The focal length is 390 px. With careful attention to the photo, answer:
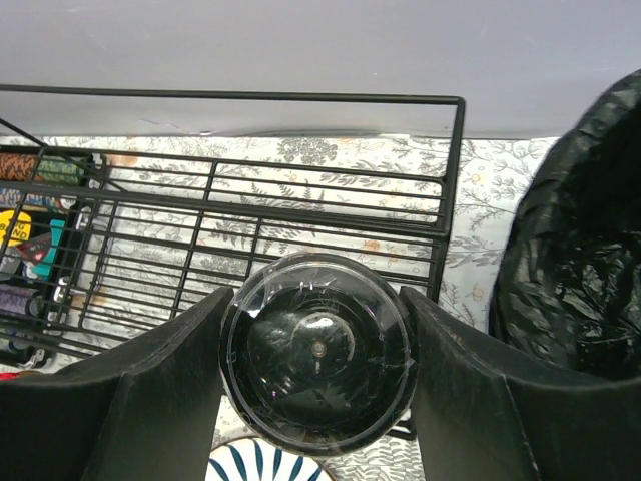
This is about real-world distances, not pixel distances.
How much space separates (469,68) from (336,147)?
19.0cm

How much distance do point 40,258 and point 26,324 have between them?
9.0 centimetres

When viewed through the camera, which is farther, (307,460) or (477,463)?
(307,460)

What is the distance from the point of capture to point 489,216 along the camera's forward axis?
17.26 inches

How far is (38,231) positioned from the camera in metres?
0.55

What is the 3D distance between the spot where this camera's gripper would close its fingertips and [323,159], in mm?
375

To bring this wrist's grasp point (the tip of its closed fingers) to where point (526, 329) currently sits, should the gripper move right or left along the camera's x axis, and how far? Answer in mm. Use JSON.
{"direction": "right", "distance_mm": 81}

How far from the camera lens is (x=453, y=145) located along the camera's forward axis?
207 millimetres

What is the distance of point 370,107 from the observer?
443mm

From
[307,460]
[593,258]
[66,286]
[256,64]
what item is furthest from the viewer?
[66,286]

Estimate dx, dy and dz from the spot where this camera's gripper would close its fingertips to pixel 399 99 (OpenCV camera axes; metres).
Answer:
(0.048, -0.105, 0.082)

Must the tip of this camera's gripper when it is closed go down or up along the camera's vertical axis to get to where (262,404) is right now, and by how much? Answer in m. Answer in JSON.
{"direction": "down", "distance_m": 0.030}

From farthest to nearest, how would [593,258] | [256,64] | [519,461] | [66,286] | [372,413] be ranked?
1. [66,286]
2. [256,64]
3. [593,258]
4. [372,413]
5. [519,461]

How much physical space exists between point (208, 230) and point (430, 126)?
30.2 centimetres

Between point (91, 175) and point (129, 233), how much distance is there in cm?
9.6

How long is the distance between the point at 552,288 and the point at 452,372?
8.9 cm

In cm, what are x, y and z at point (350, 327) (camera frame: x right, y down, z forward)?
(0.9, 2.5, 12.2)

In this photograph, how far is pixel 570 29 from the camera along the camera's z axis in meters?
0.30

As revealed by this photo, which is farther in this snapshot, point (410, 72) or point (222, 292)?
point (410, 72)

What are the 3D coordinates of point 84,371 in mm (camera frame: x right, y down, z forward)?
(-43, 23, 70)

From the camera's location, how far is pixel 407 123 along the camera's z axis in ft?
1.53

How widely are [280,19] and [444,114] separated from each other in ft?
0.70

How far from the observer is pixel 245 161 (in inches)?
20.20

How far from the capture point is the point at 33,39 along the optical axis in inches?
15.00

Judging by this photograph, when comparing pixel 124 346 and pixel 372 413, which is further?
pixel 372 413

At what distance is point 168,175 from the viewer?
546 mm

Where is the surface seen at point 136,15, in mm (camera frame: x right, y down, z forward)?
(-156, -194, 329)
